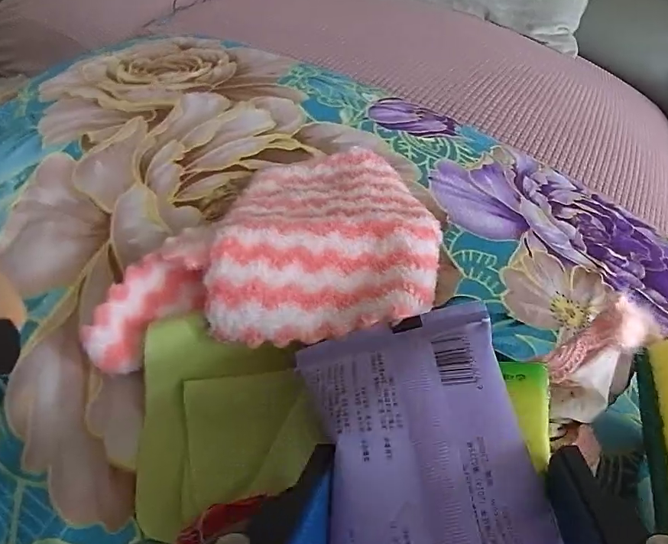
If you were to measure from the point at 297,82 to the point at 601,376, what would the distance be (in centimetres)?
33.6

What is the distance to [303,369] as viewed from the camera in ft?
0.434

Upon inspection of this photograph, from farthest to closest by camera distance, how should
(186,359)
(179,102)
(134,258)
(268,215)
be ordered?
(179,102)
(134,258)
(268,215)
(186,359)

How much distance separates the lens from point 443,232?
25.7 centimetres

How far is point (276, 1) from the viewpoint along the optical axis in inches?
23.77

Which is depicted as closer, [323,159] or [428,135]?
[323,159]

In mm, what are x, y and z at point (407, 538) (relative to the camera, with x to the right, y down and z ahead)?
(14, 59, 92)

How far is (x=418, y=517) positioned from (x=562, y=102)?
1.636 feet

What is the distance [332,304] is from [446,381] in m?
0.055

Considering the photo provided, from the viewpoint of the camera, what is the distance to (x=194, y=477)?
0.474 feet

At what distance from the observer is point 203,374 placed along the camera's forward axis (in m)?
0.165

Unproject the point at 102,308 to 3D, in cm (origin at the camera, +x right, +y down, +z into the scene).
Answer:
(-9.0, 1.1, 16.4)

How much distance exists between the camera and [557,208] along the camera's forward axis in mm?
292

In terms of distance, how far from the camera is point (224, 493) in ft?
0.460

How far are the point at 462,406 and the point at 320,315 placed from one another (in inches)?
2.44

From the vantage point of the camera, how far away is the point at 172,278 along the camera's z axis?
17.4 cm

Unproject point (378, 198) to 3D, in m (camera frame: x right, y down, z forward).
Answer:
(0.020, -0.033, 0.212)

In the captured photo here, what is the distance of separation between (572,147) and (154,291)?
37.7 centimetres

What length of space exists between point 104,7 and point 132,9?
0.085 metres

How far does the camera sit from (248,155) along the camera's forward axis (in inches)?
11.26

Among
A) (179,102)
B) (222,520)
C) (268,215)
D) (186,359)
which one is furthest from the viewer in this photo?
(179,102)

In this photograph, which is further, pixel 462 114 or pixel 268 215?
pixel 462 114

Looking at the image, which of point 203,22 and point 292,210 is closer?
point 292,210
